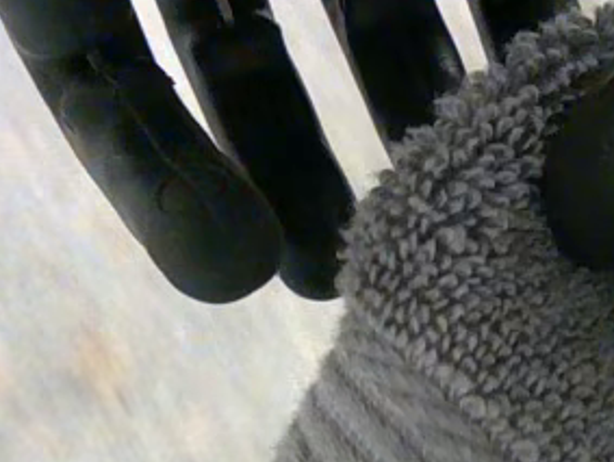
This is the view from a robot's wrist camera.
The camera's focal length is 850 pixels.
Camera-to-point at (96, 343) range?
Around 52.0 centimetres.
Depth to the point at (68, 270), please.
Around 52.9 centimetres.
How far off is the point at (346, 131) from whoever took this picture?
Around 55.7 centimetres.
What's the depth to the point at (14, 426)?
Around 51.0 centimetres.
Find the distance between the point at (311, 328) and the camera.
Around 52.6 centimetres.
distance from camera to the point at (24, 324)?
Around 52.2 centimetres.
